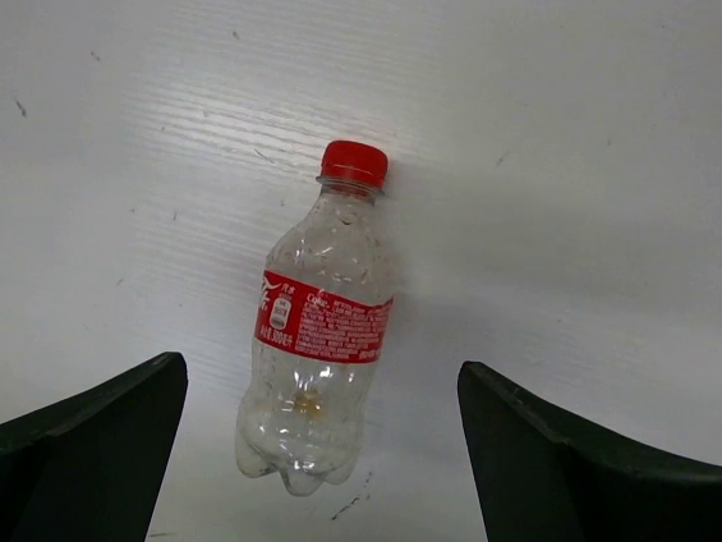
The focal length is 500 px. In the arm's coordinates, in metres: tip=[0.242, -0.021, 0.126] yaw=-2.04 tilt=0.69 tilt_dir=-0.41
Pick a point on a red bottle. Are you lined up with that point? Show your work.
Red bottle: pixel (318, 335)
Where the gripper would land if lowered straight down: (333, 322)
Gap right in the image ≈ -0.006 m
Gap up in the image ≈ -0.006 m
Image right, in the arm's axes = (cos(yaw), sin(yaw)) = (cos(-2.04), sin(-2.04)) = (-0.452, -0.892)
Image up, in the arm's axes = (-sin(yaw), cos(yaw)) = (0.892, -0.452)
Move = gap right × image right + gap up × image up = -0.006 × (-0.452, -0.892) + (-0.006) × (0.892, -0.452) = (-0.003, 0.008) m
New position = tip + move = (0.242, -0.021) + (-0.003, 0.008) = (0.239, -0.013) m
Distance to move = √((-0.003)² + 0.008²) = 0.009 m
Lined up (within 0.02 m)? 0.009 < 0.02, so yes
